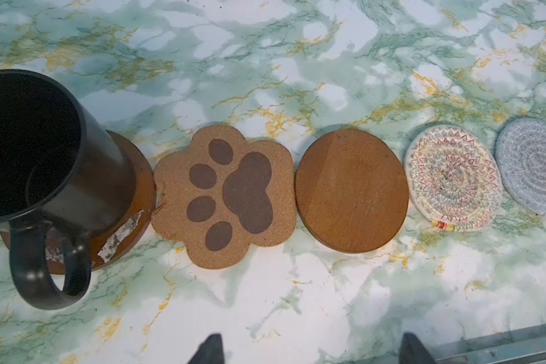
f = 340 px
[request] To grasp the bare brown disc, what opening width is needed (inches)? Tell me briefly.
[reply] 4.3 in, roughly.
[request] Please determine how far apart the black mug at pixel (17, 149) and the grey-blue crocheted round at pixel (541, 166) are. Give it in inches. Tell me briefly.
[reply] Straight line: 18.7 in.
[request] How distant is the paw-print coaster at pixel (224, 196) from the bare brown disc at pixel (352, 191) (inches)? Tell me briefly.
[reply] Looks like 4.6 in.
[request] In this picture, how far from the camera is the grey-blue crocheted round at pixel (541, 166) (inches)? Tell me briefly.
[reply] Roughly 14.3 in.
[request] Find which of the paw-print coaster and the cream crocheted round at pixel (453, 178) lies farther from the camera. Answer in a sentence.
[reply] The farther one is the cream crocheted round.
